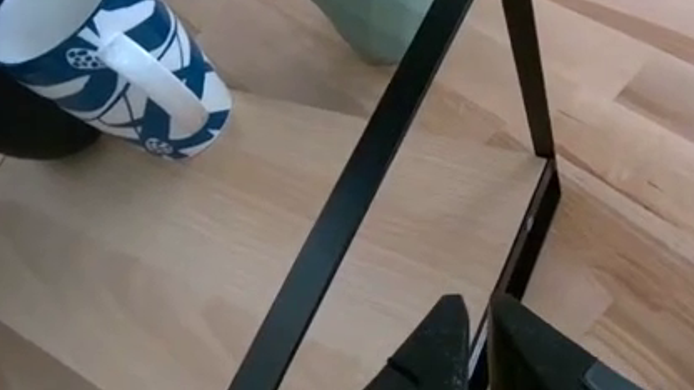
Input: If I'm looking through this camera, how far away is point column 397, row 317?
Output: Roughly 10.0 inches from the viewpoint.
Input: Find the depth of point column 226, row 182.
Output: Maybe 13.5 inches.
Input: What depth would a depth sensor at the camera report for point column 663, row 342?
Output: That's 9.3 inches.
Input: What's the camera depth reading for point column 24, row 192?
Output: Looks like 16.8 inches.
Input: What depth does the camera see point column 319, row 377 at?
Output: About 10.1 inches.
Input: So how far away from us is point column 402, row 355 in this picture?
Output: 2.9 inches, roughly.
Input: the camera and point column 357, row 299 less than 20 inches apart?
Output: Yes.
Input: What's the spatial distance between point column 663, row 342 and point column 357, row 299?
Output: 5.8 inches
